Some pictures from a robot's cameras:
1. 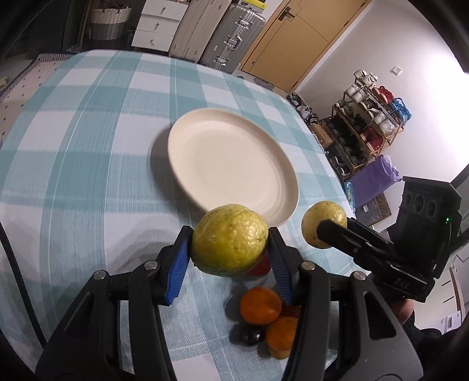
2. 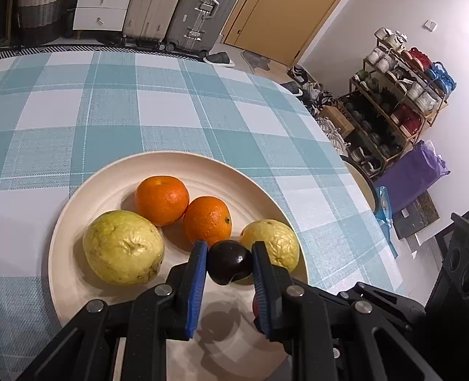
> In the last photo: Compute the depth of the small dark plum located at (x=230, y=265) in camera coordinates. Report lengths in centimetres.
Around 12 centimeters.
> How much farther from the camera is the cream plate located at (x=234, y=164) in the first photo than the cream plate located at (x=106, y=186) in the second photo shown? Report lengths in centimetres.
12 centimeters.
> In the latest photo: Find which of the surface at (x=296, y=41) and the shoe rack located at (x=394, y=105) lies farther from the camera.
The surface at (x=296, y=41).
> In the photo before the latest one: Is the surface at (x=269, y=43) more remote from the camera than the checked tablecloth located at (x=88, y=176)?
Yes.
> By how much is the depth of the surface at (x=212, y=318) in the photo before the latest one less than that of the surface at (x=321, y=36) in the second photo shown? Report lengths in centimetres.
206 centimeters.
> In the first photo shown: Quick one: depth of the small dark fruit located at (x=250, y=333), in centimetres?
Around 15 centimeters.
